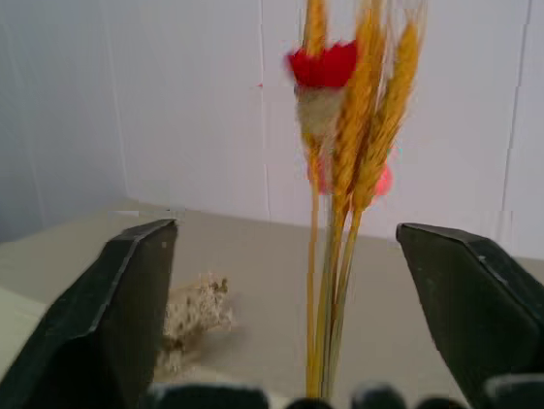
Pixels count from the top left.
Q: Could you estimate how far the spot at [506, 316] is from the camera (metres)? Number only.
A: 0.067
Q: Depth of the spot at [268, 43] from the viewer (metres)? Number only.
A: 0.687
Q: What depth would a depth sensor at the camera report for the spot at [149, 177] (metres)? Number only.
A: 0.912
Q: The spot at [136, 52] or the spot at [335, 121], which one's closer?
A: spot at [335, 121]
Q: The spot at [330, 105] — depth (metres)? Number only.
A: 0.144
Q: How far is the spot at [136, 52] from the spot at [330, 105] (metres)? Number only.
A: 0.816
